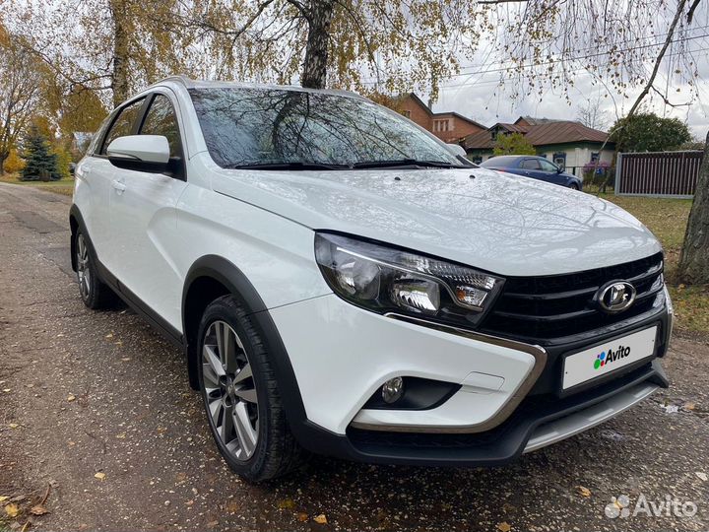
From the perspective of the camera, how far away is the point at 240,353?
87.4 inches

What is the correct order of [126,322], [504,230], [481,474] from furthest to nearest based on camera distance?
1. [126,322]
2. [481,474]
3. [504,230]

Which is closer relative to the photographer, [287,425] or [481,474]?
[287,425]

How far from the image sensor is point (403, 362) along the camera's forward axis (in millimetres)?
1684

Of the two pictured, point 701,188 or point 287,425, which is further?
point 701,188

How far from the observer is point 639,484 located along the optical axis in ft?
7.61

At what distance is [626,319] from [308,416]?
1280 millimetres

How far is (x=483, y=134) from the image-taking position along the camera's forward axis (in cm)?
4809

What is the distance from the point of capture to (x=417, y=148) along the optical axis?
131 inches

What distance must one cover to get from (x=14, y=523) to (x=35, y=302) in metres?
3.42

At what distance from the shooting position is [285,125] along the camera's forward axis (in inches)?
115

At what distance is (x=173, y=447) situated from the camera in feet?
8.36

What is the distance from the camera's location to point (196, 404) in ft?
9.82

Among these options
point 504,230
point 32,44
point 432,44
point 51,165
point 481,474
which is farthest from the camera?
point 51,165

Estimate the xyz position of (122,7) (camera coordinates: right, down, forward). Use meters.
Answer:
(-4.51, -5.03, 10.41)

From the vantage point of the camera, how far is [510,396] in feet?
5.65

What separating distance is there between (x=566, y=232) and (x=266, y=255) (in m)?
1.13

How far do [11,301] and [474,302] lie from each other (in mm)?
4839

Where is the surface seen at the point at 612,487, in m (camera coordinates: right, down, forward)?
(1.10, 0.95, 2.29)

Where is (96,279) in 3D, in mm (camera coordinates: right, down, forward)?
(-2106, 108, 4359)

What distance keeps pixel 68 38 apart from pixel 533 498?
15.6 metres

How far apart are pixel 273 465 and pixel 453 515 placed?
29.0 inches

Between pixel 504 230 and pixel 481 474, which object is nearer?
pixel 504 230
